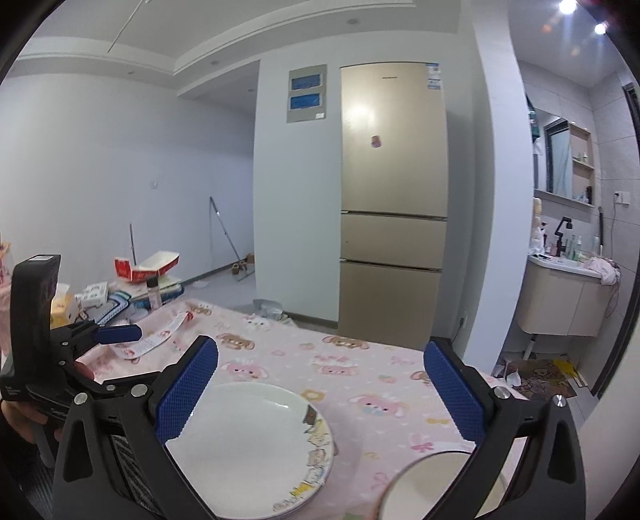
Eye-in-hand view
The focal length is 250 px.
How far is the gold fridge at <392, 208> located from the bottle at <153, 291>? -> approx. 40.6in
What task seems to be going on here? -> Handling dishes with a gripper
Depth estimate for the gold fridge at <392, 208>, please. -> approx. 43.6in
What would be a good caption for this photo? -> A hand-held gripper reaches over a table with a patterned pink cover in a home with a tall fridge and a bathroom nearby.
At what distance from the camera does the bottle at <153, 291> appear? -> approx. 22.3in
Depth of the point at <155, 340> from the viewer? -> approx. 18.0in
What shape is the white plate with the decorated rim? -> Round
